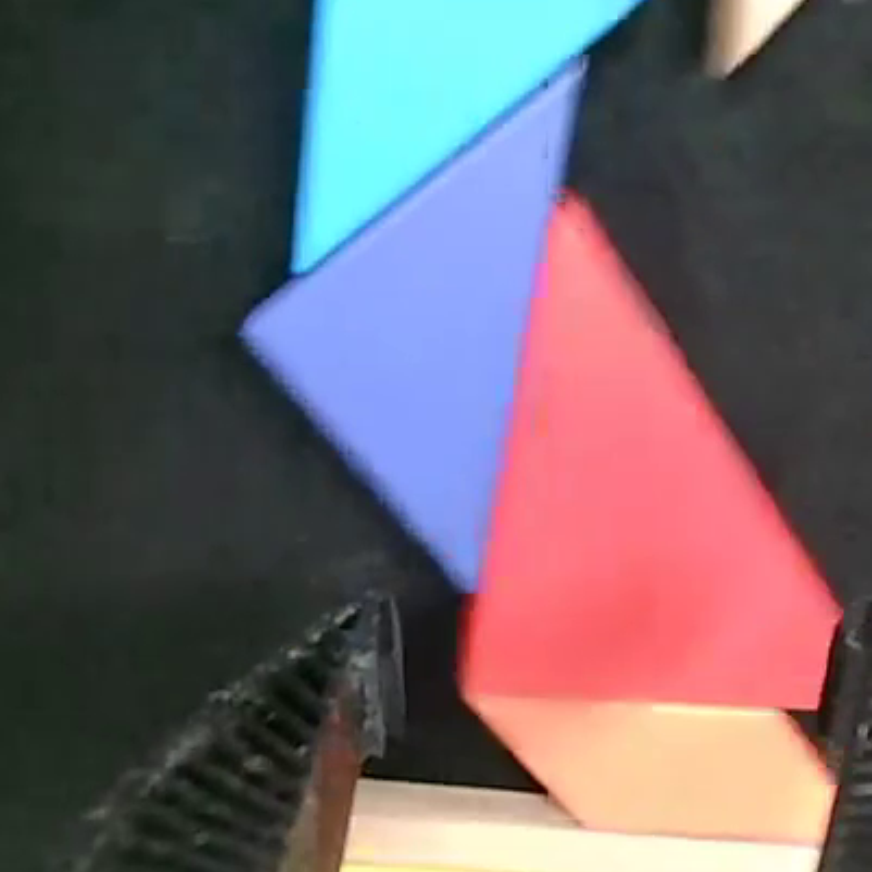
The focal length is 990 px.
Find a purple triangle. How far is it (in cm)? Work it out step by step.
Pixel: (394, 342)
Edge pixels: (303, 278), (525, 324)
Size in the image = √((525 − 303)² + (324 − 278)²) = 227 px
Actual size ≈ 3.0 cm
Depth = focal length × actual size ÷ size in the image = 990 × 3.0 ÷ 227 = 13.1 cm
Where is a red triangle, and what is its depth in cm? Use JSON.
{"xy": [649, 577], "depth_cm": 15.1}
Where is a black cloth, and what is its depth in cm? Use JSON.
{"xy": [59, 516], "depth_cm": 13.7}
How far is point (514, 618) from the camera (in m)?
0.151
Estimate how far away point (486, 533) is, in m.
0.145
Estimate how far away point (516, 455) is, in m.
0.141
